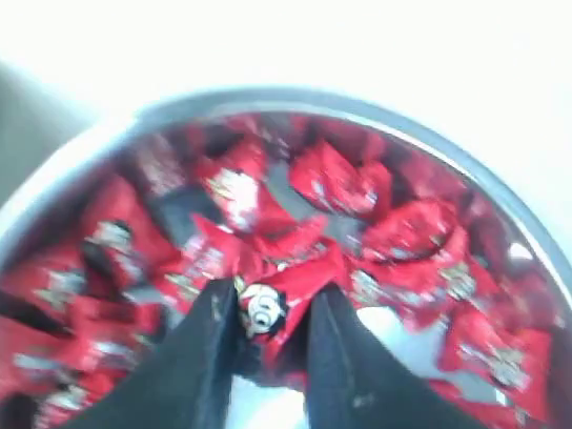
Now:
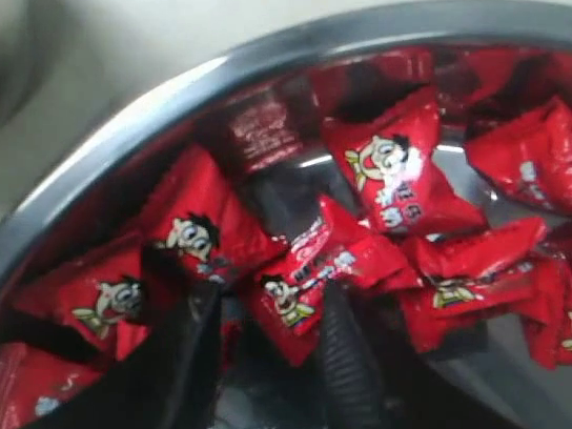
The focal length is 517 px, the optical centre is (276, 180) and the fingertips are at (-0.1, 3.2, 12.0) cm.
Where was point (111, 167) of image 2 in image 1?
[61, 187]
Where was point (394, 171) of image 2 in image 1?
[239, 193]
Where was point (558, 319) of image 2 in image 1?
[345, 280]
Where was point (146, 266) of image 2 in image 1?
[83, 260]
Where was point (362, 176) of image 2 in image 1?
[220, 196]
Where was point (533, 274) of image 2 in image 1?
[327, 252]
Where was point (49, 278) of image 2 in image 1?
[20, 267]
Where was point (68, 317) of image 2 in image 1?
[33, 296]
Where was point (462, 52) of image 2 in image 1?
[273, 115]
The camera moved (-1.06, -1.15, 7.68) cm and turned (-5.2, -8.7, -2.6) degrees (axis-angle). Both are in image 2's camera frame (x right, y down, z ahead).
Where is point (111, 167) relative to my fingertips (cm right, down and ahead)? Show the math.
Match in image 1: (61, 187)
Lens distortion: small
Without the rotation = (61, 187) rotated by (5.2, 8.7, 2.6) degrees = (149, 133)
Parallax in x = 149 - 111 = 38 px
Pixels from centre = 149 - 276 = -127 px
Depth = (focal length * move right - pixels from centre * move ahead) / parallax = (517 * (-1.06) - (-127) * 7.68) / 38 = (-548.02 - (-975.36)) / 38 = 427.34 / 38 = 11.2 cm
Right of the camera = (x - centre x) * depth / focal length = (111 - 276) * 11.2 / 517 = -3.6 cm
Down from the camera = (y - centre y) * depth / focal length = (167 - 180) * 11.2 / 517 = -0.3 cm
From the fingertips = (right, down, depth) - fingertips = (-3.6, -0.3, 11.2) - (-0.1, 3.2, 12.0) = (-3.5, -3.5, -0.8) cm
If I closed now, would that point be between the fingertips? no
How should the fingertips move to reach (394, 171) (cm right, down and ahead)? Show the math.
Match in image 1: (239, 193)
Lens distortion: small
Without the rotation = (239, 193) rotated by (5.2, 8.7, 2.6) degrees = (318, 146)
Parallax in x = 318 - 394 = -76 px
Pixels from centre = 318 - 276 = 42 px
Depth = (focal length * move right - pixels from centre * move ahead) / parallax = (517 * (-1.06) - 42 * 7.68) / (-76) = (-548.02 - 322.56) / (-76) = -870.58 / (-76) = 11.5 cm
Right of the camera = (x - centre x) * depth / focal length = (394 - 276) * 11.5 / 517 = 2.6 cm
Down from the camera = (y - centre y) * depth / focal length = (171 - 180) * 11.5 / 517 = -0.2 cm
From the fingertips = (right, down, depth) - fingertips = (2.6, -0.2, 11.5) - (-0.1, 3.2, 12.0) = (2.7, -3.4, -0.5) cm
If I closed now, would that point be between the fingertips? no
